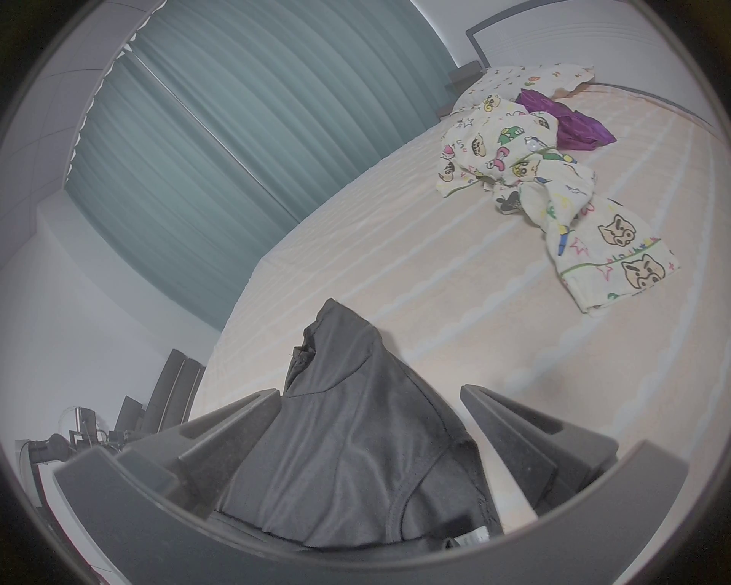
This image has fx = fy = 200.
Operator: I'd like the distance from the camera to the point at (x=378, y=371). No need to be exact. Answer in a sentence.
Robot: Its depth is about 0.18 meters.
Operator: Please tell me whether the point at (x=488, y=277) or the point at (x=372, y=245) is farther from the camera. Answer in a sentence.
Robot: The point at (x=372, y=245) is farther.
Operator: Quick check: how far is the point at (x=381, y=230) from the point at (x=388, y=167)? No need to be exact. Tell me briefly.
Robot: Approximately 0.52 meters.
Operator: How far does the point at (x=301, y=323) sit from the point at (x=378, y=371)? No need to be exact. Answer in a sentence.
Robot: That's roughly 0.24 meters.
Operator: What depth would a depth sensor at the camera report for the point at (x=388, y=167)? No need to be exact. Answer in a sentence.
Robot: Its depth is about 0.75 meters.
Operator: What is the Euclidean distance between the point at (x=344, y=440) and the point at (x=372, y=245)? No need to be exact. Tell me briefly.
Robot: Around 0.34 meters, point to point.
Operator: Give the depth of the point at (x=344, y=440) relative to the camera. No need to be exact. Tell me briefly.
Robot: Depth: 0.16 meters.
